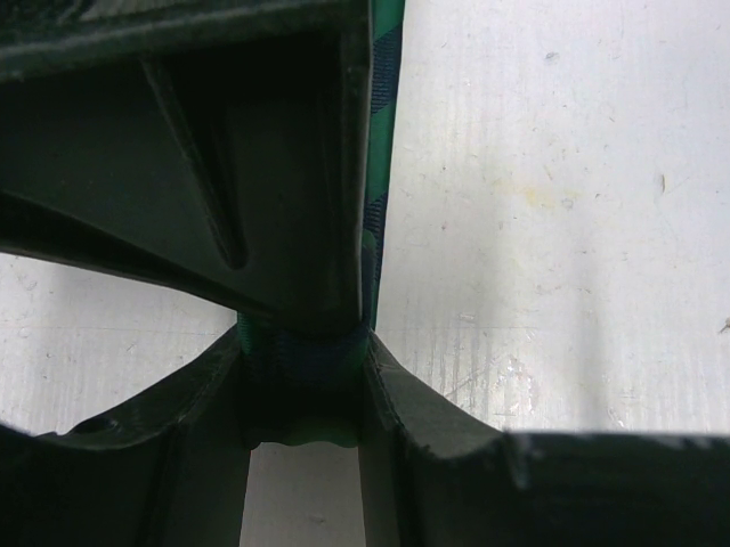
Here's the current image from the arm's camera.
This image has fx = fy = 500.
From the spot at pixel (89, 317), how far is the spot at pixel (177, 109)?
A) 0.08 metres
B) 0.04 metres
C) 0.11 metres
D) 0.05 metres
Answer: C
From the spot at pixel (554, 418), how far is the spot at pixel (660, 139)?
A) 0.16 metres
B) 0.26 metres
C) 0.10 metres
D) 0.42 metres
Answer: C
From the spot at pixel (364, 466), how far is the spot at pixel (427, 409)?
A) 0.04 metres
B) 0.08 metres
Answer: A
From where the camera stands, is the spot at pixel (554, 418) or the spot at pixel (177, 109) closer?
A) the spot at pixel (177, 109)
B) the spot at pixel (554, 418)
Answer: A
